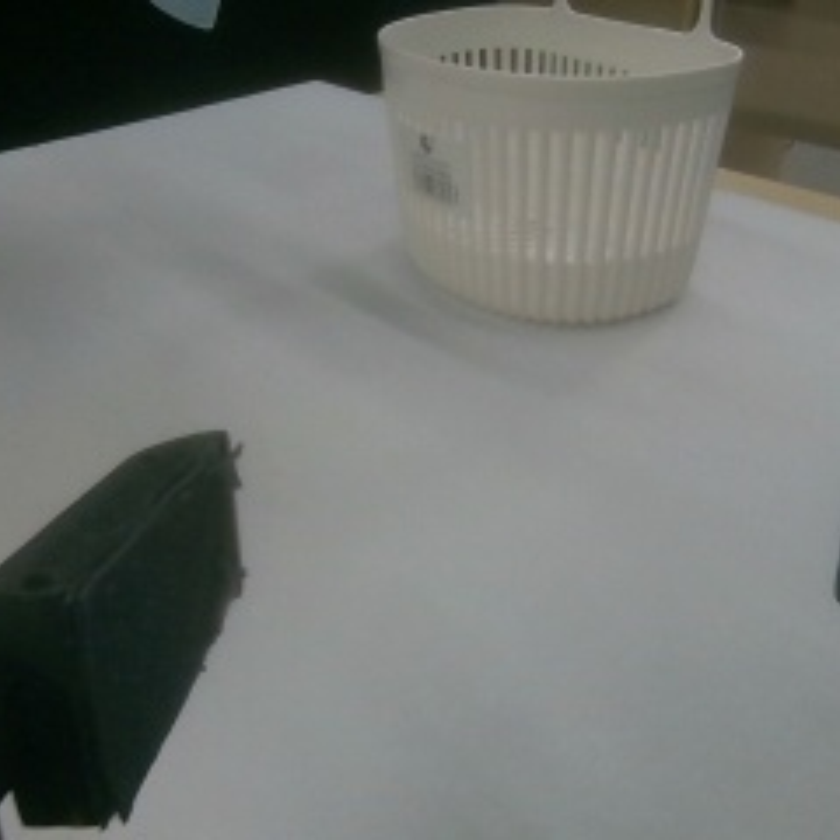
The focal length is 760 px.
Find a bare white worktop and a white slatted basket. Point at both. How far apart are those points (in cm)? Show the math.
Bare white worktop: at (481, 526), depth ≈ 23.3 cm
White slatted basket: at (558, 155), depth ≈ 28.3 cm
Difference in the image plane ≈ 13.4 cm
Depth difference = 28.3 − 23.3 = 5.0 cm
Distance = √(difference in the image plane² + depth difference²) = √(13.4² + 5.0²) = 14.3 cm
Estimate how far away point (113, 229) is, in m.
0.409
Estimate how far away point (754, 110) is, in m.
1.662
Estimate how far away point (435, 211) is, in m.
0.324
